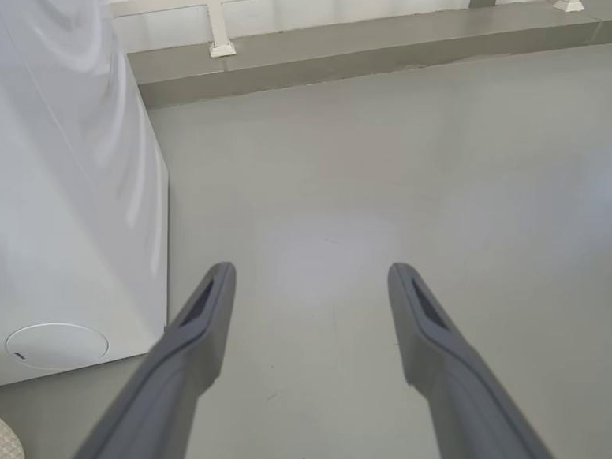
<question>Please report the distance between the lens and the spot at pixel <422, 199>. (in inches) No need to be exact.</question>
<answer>approx. 27 inches</answer>
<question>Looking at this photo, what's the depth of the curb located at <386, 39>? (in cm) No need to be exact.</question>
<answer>approx. 103 centimeters</answer>
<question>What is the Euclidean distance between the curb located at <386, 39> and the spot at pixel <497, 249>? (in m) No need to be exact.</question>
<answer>approx. 0.69 meters</answer>
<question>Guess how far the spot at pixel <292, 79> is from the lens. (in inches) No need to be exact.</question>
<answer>approx. 39 inches</answer>
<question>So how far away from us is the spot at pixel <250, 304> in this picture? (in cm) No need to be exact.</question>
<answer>approx. 55 centimeters</answer>
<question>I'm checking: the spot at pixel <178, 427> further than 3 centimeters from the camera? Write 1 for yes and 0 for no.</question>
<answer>1</answer>
